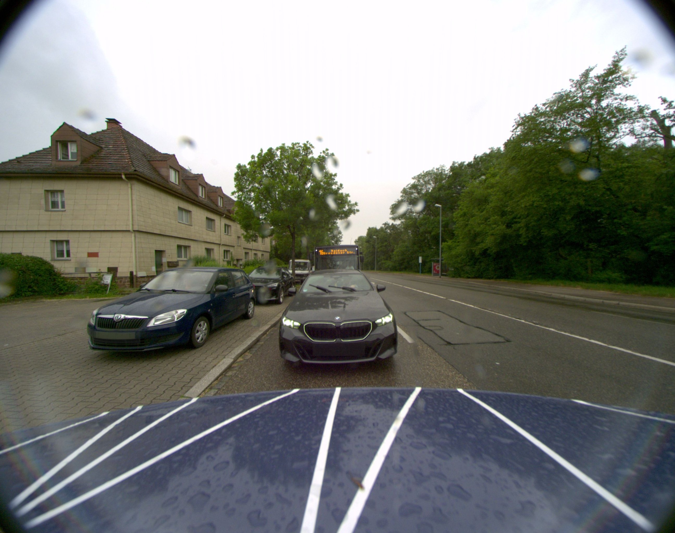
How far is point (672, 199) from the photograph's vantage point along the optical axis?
1216cm

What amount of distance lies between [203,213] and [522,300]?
73.5 ft

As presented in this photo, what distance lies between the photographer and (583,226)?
49.9 feet

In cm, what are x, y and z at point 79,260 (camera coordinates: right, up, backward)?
(-1404, 49, -1284)

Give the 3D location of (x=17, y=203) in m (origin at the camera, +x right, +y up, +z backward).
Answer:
(-16.94, 3.47, -12.51)

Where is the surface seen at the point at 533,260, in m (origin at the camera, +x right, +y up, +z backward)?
(17.06, 0.73, -20.79)

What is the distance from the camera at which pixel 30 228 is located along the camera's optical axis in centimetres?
1254

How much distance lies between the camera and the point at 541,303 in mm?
10200

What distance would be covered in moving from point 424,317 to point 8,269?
16575 millimetres

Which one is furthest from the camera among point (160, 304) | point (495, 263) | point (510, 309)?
point (495, 263)

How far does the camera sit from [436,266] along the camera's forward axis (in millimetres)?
39617

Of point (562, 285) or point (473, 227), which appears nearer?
point (562, 285)

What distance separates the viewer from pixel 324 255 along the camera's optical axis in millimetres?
12880

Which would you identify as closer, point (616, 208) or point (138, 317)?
point (138, 317)

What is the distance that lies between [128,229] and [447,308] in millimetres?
16137

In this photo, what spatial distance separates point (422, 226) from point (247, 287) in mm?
46522

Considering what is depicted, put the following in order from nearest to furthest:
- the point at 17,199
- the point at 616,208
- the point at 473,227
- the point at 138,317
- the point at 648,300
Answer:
the point at 138,317, the point at 648,300, the point at 17,199, the point at 616,208, the point at 473,227

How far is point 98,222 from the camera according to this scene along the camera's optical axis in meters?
12.7

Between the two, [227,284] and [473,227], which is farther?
[473,227]

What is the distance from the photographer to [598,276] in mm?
21742

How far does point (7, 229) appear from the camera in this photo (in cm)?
1252

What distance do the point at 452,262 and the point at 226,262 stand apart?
2819 centimetres

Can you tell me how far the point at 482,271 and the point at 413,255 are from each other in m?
21.8
